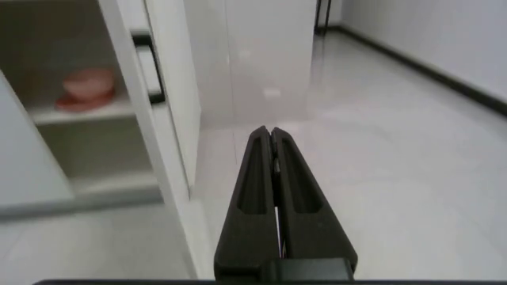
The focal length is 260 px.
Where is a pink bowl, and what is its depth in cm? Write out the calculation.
Position in the image: (89, 82)
Opposite edges: (66, 90), (113, 78)
Size in pixels = sqrt((113 - 66)^2 + (90 - 78)^2) = 49 px
True size ≈ 13.6 cm
Depth = focal length * true size / size in pixels = 260 * 13.6 / 49 = 72.2 cm
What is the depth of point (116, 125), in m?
1.157
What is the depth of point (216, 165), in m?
1.159
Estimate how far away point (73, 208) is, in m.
0.974
